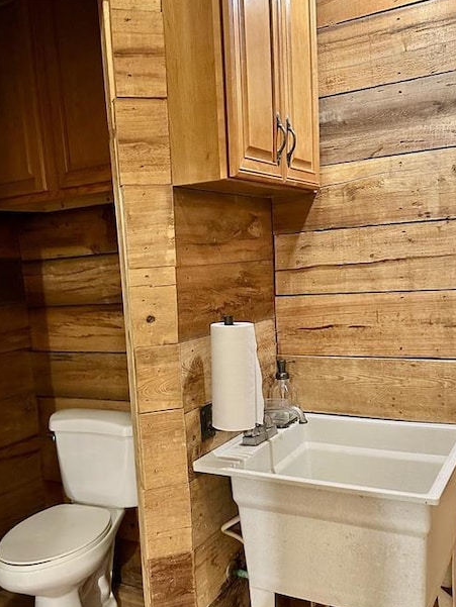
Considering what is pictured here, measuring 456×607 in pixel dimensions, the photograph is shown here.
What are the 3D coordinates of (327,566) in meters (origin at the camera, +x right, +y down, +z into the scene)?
(0.26, 0.69, 1.54)

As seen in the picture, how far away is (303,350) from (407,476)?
0.54 metres

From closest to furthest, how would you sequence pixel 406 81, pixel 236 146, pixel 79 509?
1. pixel 236 146
2. pixel 406 81
3. pixel 79 509

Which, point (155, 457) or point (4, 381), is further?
point (4, 381)

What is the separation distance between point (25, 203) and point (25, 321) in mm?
632

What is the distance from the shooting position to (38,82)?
217 centimetres

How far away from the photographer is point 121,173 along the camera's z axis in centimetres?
154

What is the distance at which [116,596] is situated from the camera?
2507mm

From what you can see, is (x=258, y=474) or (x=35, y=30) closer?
(x=258, y=474)

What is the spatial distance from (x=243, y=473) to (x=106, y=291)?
1.22m

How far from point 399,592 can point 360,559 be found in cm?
11

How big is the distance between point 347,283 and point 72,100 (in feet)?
3.83

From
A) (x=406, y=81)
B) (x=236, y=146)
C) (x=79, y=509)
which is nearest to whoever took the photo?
(x=236, y=146)

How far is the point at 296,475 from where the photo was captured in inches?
73.1

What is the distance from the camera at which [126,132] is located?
1.54 meters

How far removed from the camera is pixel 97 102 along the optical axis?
2087 mm

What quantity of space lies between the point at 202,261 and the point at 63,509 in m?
1.31

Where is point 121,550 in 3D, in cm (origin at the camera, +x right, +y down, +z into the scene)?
(-48, 111, 260)

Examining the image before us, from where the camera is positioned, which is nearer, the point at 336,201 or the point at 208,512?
the point at 208,512

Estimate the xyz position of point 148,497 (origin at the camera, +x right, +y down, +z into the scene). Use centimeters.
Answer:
(-22, 53, 159)

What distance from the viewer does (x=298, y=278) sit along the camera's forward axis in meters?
2.11

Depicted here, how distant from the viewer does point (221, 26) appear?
149cm

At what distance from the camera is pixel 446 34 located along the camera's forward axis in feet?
6.00
